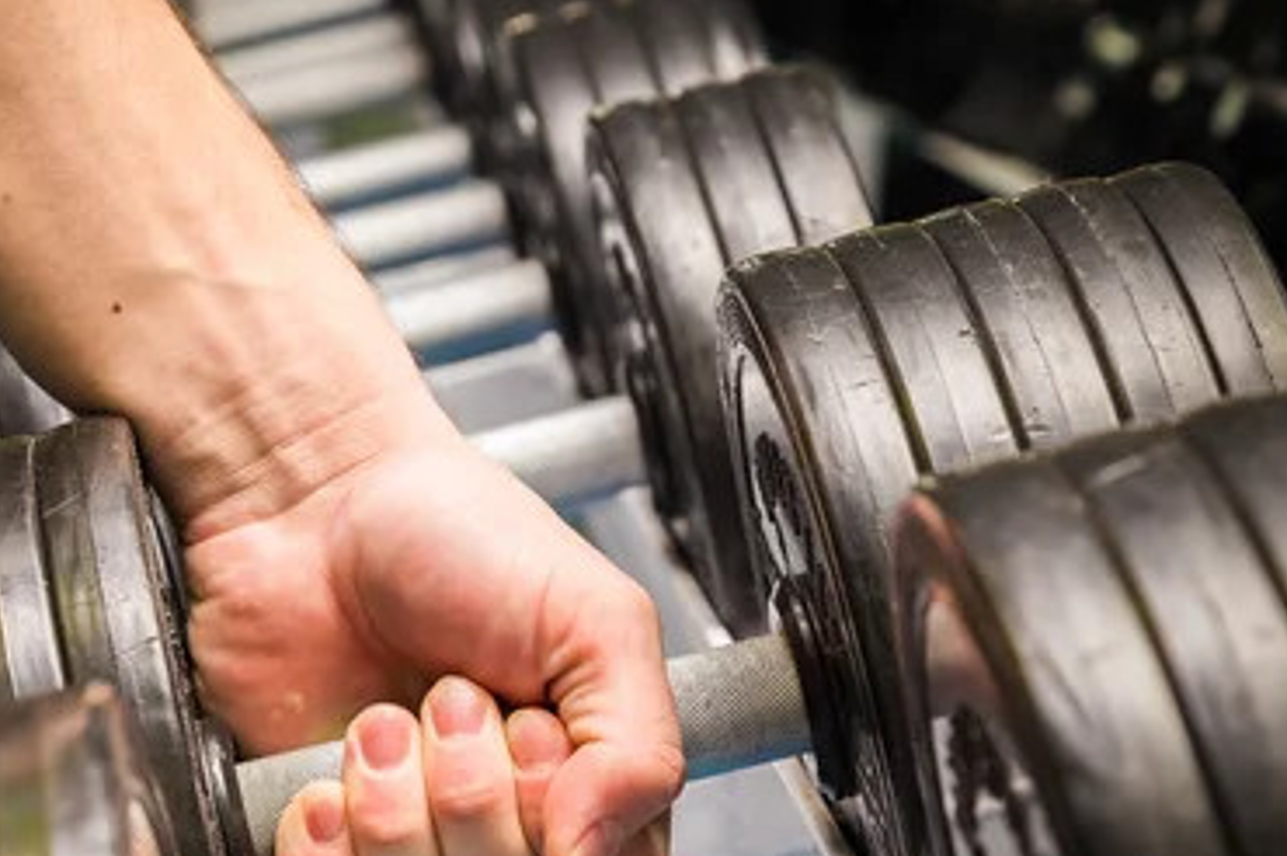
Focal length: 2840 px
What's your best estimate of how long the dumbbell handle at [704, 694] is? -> 4.4 inches
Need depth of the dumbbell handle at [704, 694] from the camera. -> 22.4 inches
